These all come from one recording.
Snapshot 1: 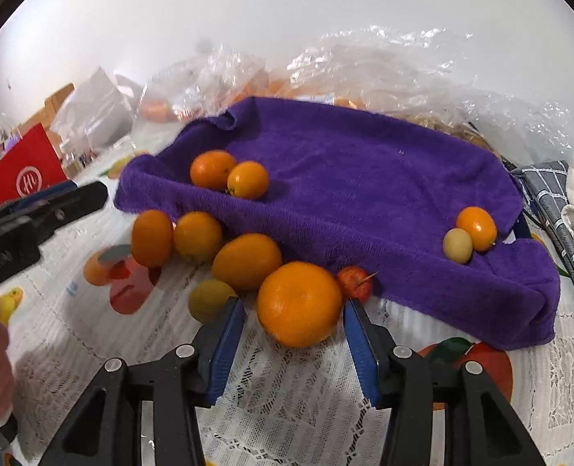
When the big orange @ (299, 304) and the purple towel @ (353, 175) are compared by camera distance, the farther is the purple towel.
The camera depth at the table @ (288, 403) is 0.10m.
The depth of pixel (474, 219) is 0.15m.
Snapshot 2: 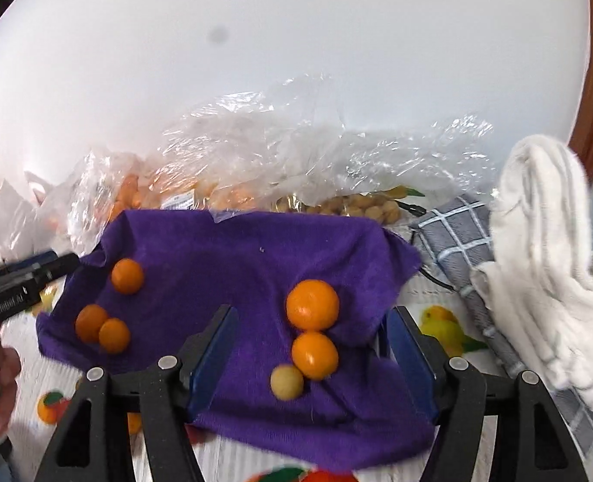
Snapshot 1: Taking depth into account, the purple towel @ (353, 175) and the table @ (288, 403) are 0.19m apart.
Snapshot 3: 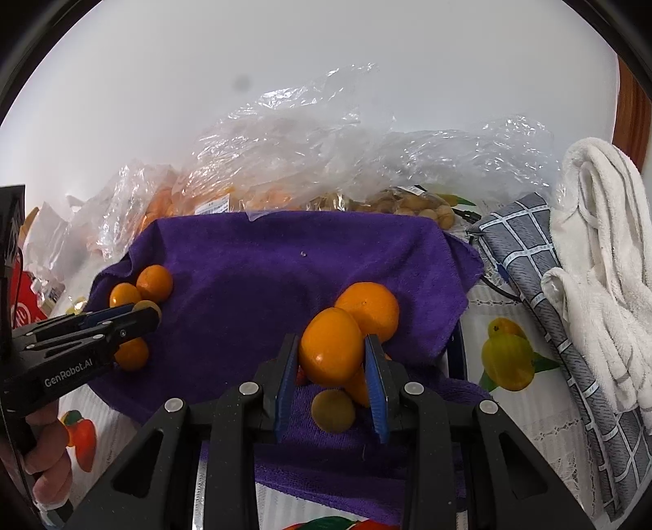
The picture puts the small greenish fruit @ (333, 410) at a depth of 0.12m.
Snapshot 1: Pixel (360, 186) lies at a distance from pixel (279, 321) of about 0.15m.
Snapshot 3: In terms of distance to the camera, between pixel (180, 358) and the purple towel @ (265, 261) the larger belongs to the purple towel @ (265, 261).
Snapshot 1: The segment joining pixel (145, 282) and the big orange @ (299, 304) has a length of 0.11m.
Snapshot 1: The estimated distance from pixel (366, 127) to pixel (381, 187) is 0.10m.
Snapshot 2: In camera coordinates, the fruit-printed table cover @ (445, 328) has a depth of 0.20m.
